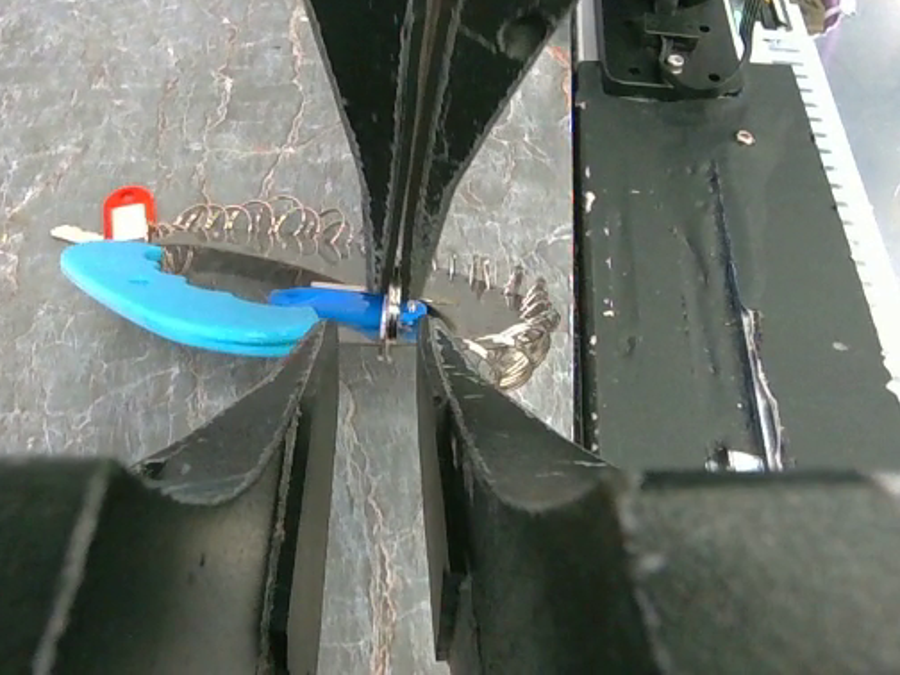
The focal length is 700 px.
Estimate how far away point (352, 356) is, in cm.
27.4
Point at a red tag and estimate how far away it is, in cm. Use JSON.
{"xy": [131, 211], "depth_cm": 30.9}
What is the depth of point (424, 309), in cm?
17.9
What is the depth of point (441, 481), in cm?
12.2
